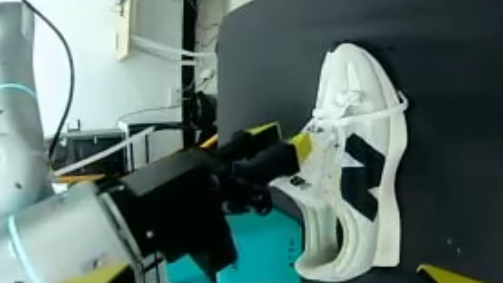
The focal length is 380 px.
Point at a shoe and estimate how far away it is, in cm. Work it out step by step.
Position in the image: (353, 142)
Endpoints: (333, 279), (346, 44)
Size in pixels = sqrt((346 - 333)**2 + (279 - 44)**2) = 235 px
True size ~ 27.8 cm
Depth = focal length * true size / size in pixels = 380 * 27.8 / 235 = 45.0 cm
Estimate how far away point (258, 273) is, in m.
0.601
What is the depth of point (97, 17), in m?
2.921
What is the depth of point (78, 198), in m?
0.258
